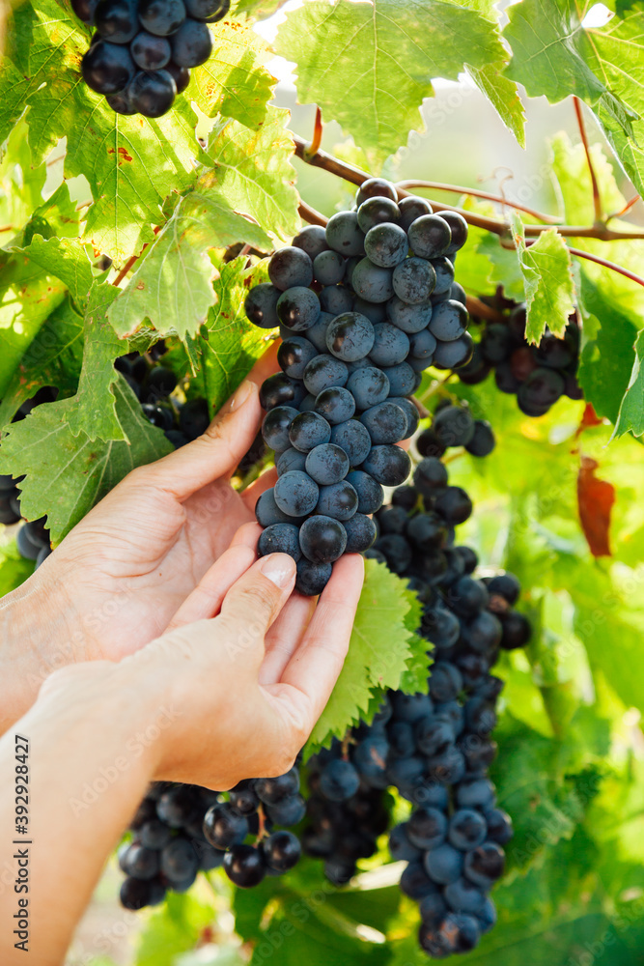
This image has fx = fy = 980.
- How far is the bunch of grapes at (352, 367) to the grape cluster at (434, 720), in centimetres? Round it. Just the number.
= 22
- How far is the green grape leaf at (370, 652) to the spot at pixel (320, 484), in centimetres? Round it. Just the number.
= 10
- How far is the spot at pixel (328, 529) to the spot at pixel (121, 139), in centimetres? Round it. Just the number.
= 18
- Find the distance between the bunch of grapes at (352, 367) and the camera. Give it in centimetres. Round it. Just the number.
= 43
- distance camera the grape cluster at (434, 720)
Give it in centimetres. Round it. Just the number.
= 54
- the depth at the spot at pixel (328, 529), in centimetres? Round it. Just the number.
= 40
